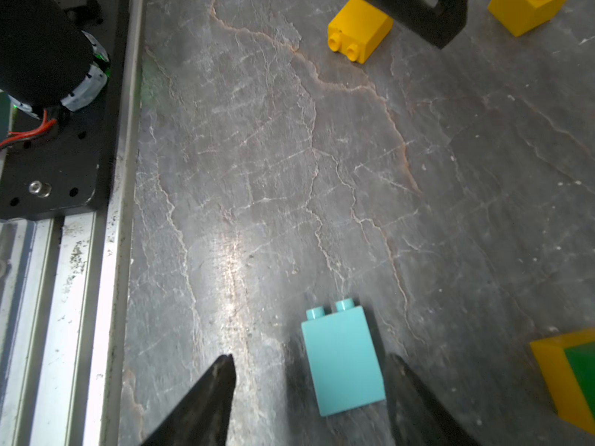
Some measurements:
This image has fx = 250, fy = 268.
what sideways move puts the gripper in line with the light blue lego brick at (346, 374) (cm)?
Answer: right: 1.5 cm
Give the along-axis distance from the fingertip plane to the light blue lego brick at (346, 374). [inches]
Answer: approximately 0.5 in
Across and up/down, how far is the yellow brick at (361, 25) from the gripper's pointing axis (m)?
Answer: right: 0.032 m and up: 0.125 m
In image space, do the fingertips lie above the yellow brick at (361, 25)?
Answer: no
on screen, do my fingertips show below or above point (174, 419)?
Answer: above
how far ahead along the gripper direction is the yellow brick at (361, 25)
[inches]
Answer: approximately 5.8 in
